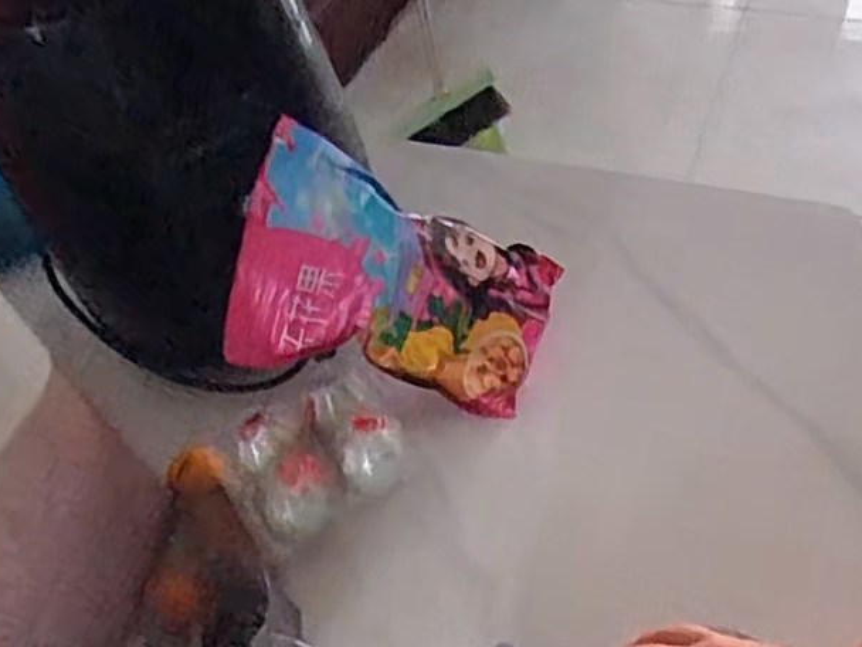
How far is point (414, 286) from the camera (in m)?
0.58
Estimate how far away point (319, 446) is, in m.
0.56
